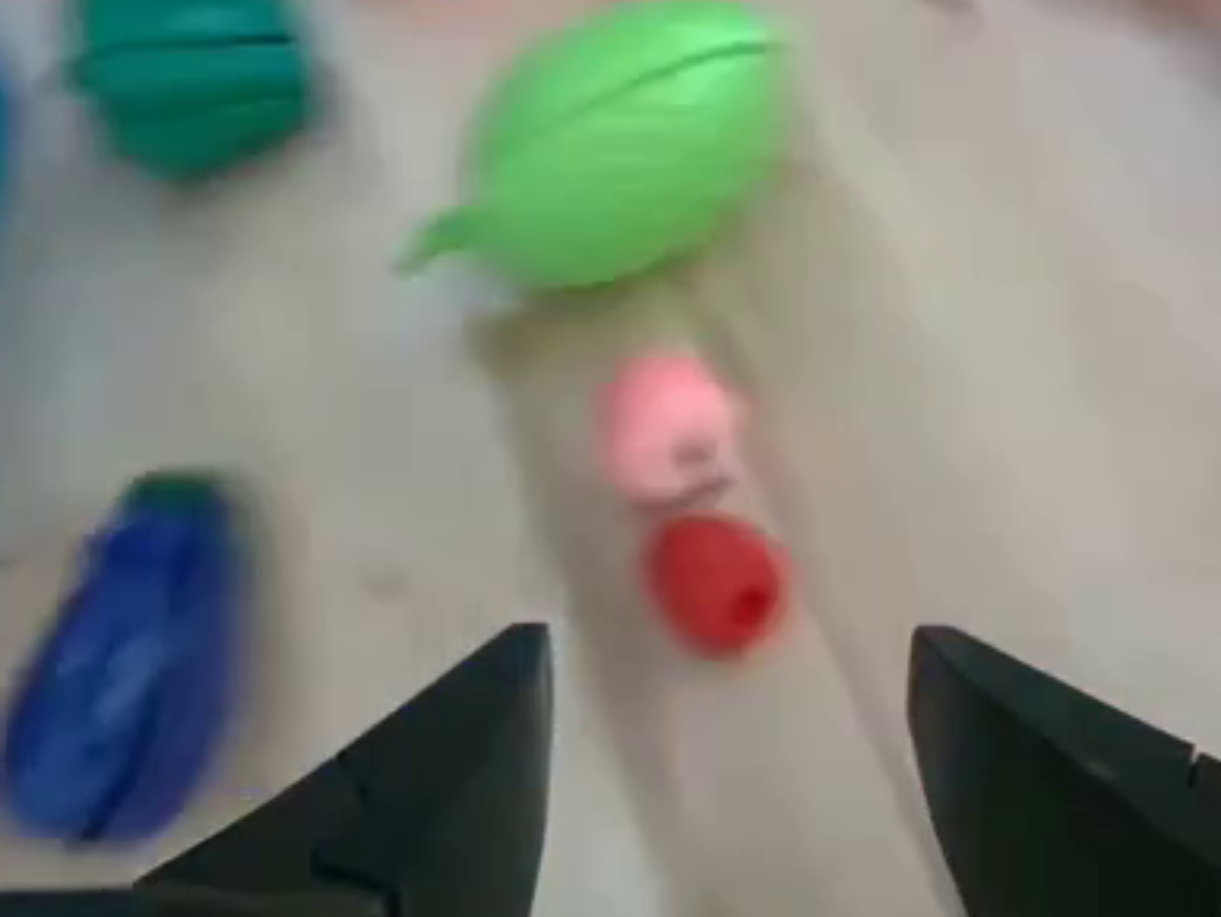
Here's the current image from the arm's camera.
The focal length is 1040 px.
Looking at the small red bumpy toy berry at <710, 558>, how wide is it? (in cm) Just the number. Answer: 2.6
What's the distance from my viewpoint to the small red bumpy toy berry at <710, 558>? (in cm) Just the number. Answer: 17.6
